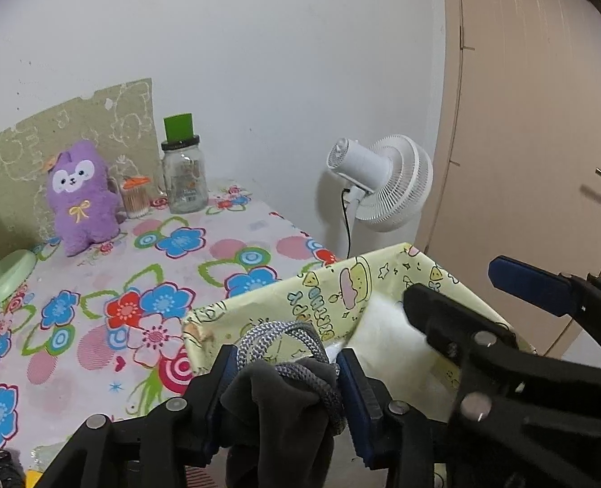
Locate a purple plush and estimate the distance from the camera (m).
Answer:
[80, 197], 0.367 m

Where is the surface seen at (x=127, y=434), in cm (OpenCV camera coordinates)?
(-5.0, 5.3, 5.4)

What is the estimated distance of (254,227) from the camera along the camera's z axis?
1.471ft

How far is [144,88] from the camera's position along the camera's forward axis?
445 mm

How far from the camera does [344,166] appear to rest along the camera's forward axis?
26.04 inches

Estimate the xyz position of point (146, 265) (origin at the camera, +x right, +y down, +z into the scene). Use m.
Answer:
(-0.219, 0.026, 0.352)

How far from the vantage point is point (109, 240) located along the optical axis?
0.41 meters

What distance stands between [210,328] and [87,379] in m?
0.18

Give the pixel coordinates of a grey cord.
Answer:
(282,336)

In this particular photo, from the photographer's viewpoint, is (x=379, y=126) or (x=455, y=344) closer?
(x=455, y=344)

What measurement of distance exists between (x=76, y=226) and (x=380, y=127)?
2.953 ft

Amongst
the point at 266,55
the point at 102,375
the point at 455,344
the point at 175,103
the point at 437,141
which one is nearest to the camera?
the point at 455,344

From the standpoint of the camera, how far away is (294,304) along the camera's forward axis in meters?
0.18

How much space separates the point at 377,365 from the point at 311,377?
0.13m

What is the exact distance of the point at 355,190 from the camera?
71.7cm

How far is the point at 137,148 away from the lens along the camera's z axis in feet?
1.63

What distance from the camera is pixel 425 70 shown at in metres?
0.84

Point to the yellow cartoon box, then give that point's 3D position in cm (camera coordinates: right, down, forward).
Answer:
(327, 291), at (2.0, 3.5, 19.9)

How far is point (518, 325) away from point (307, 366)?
1218 mm

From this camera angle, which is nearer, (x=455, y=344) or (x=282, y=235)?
(x=455, y=344)
